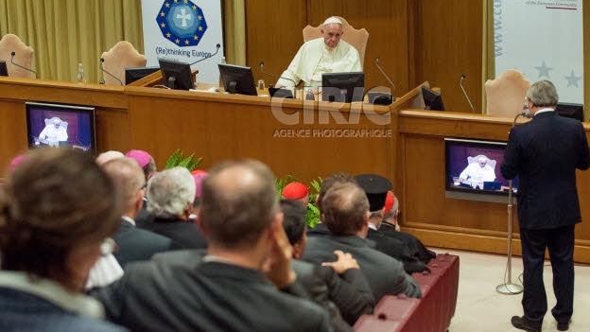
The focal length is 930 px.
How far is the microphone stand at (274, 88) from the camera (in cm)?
738.5
